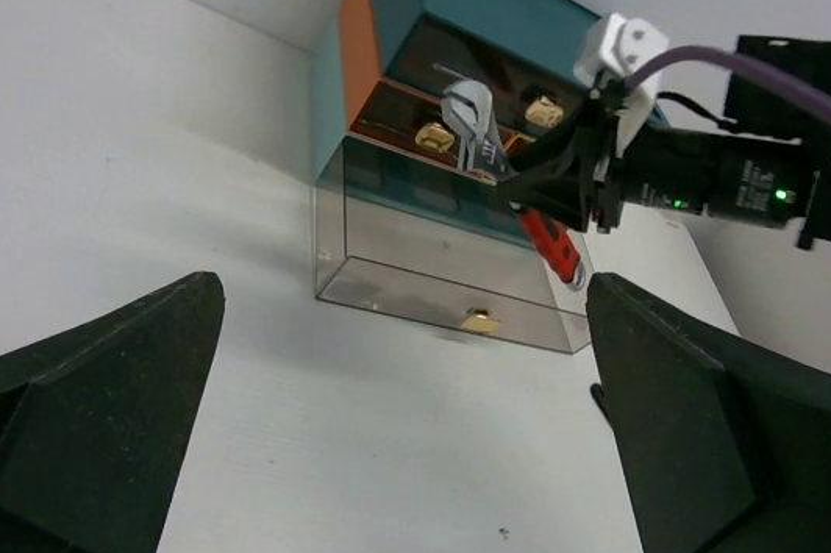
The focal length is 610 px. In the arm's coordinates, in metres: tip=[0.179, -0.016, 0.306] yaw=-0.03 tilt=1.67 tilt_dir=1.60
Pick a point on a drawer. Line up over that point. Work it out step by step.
Drawer: pixel (424, 280)
Where the gripper would land: below the image
Gap right in the image ≈ 0.165 m
Gap up in the image ≈ 0.273 m
Image right, in the arm's axes = (cos(yaw), sin(yaw)) = (cos(-0.03), sin(-0.03)) = (1.000, -0.030)
Image up, in the arm's axes = (-sin(yaw), cos(yaw)) = (0.030, 1.000)
Move = gap right · image right + gap up · image up = 0.165 · (1.000, -0.030) + 0.273 · (0.030, 1.000) = (0.173, 0.268) m
Target = tip + move = (0.179, -0.016) + (0.173, 0.268) = (0.352, 0.252) m
Length of the move = √(0.173² + 0.268²) = 0.319 m
Lined up before the move (within 0.02 m)? 0.319 ≥ 0.02, so no
